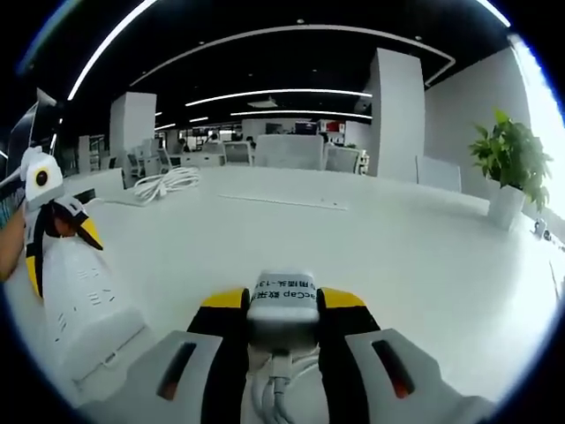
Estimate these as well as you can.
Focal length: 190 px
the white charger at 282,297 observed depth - 8.7 centimetres.
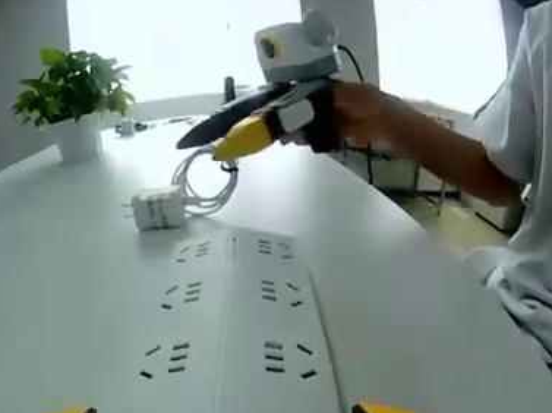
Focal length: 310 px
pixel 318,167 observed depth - 50.8 centimetres.
